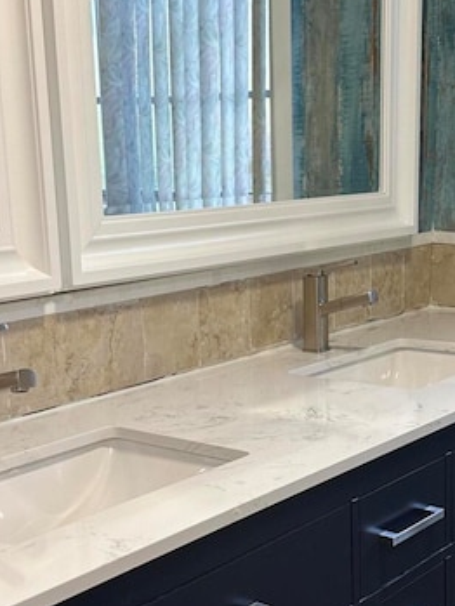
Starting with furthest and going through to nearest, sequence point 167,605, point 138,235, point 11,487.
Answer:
point 138,235
point 11,487
point 167,605

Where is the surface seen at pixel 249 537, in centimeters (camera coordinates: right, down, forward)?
(3, 29, 130)

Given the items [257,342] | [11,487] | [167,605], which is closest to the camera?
[167,605]

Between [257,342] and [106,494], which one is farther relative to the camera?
[257,342]

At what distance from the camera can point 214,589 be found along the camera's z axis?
1254 millimetres

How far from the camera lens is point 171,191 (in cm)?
191

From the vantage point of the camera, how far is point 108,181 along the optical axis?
70.5 inches

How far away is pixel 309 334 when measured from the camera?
2212mm

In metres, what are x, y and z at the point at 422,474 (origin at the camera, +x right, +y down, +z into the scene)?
(0.31, 0.27, 1.64)

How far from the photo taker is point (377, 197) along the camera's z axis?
246 centimetres

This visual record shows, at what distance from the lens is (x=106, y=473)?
5.28 feet

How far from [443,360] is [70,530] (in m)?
1.27

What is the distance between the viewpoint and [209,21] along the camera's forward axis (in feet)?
6.48

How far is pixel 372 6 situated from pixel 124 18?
31.6 inches

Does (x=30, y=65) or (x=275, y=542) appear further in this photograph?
(x=30, y=65)

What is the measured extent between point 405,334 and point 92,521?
1.35 meters

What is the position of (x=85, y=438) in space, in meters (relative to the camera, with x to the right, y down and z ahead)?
(-0.22, 0.21, 1.61)

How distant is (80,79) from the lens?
172cm

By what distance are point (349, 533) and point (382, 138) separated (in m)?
1.22

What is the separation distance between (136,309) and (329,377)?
15.8 inches

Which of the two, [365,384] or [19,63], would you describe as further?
[365,384]

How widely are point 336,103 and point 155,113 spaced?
58 cm

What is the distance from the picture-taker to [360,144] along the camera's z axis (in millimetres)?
2405
